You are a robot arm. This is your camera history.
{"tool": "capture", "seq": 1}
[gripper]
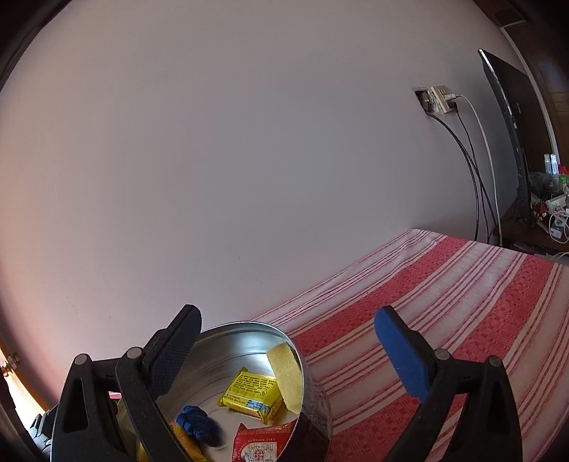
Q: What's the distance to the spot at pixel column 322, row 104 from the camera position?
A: 35.6 centimetres
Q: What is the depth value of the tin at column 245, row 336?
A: 27.2 centimetres
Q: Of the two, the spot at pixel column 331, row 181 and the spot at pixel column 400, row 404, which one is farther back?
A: the spot at pixel column 331, row 181
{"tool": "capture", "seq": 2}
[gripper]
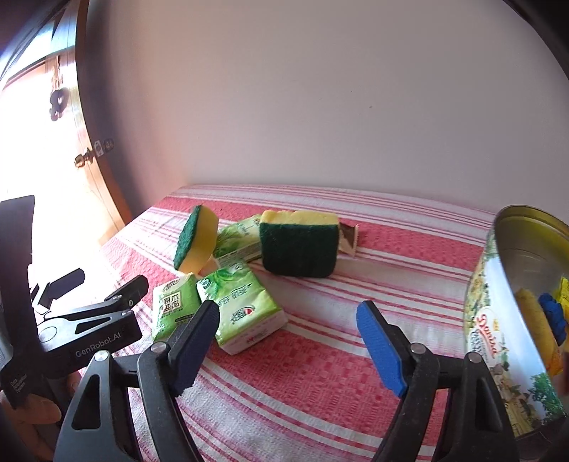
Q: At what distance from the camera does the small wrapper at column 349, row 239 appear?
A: 23.0 centimetres
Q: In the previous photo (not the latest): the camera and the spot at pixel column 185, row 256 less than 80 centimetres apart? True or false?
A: true
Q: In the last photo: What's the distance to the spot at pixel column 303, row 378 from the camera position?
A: 13.0 centimetres
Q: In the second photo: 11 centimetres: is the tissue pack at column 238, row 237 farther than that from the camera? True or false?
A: true
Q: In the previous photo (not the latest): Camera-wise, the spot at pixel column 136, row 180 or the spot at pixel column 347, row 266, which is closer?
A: the spot at pixel column 136, row 180
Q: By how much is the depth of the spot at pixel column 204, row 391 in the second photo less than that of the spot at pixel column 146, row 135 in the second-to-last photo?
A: 17.9 centimetres
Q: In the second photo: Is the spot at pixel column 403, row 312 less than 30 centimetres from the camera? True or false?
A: true
